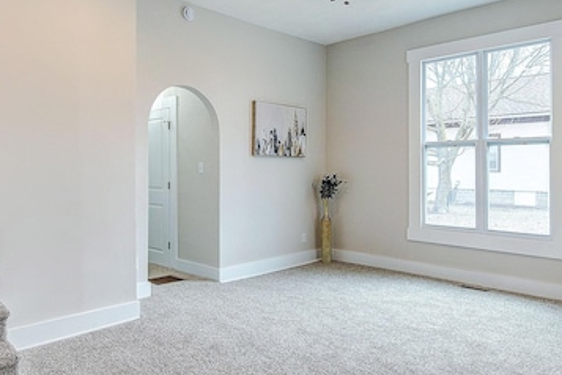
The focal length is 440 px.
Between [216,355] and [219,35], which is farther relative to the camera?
[219,35]

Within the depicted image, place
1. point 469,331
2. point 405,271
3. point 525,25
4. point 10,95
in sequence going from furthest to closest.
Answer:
point 405,271
point 525,25
point 469,331
point 10,95

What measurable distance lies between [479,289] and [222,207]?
2.75 m

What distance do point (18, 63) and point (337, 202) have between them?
4247mm

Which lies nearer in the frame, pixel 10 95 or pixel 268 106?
pixel 10 95

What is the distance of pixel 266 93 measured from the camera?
208 inches

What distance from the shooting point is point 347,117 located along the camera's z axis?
19.5 feet

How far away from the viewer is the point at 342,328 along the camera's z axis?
3523 millimetres

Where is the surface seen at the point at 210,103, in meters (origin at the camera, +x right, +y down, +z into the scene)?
(-0.77, -0.91, 4.68)

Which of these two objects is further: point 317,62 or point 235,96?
point 317,62

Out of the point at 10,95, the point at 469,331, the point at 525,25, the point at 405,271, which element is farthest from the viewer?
the point at 405,271

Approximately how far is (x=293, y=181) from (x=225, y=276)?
1544 millimetres

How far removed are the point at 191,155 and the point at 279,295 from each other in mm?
1899

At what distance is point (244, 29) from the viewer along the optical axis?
5000 millimetres

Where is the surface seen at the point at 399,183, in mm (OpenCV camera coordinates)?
(1378, -60, 5474)

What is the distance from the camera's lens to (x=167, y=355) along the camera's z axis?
9.51ft

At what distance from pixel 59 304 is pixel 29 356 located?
40 centimetres

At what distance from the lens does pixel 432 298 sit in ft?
14.5

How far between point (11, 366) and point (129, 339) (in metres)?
0.88

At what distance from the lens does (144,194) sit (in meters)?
4.11

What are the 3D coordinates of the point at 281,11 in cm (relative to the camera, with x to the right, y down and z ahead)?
(-1, -189, 470)

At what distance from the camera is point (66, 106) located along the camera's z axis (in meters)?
3.07

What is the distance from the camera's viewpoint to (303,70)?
577 cm
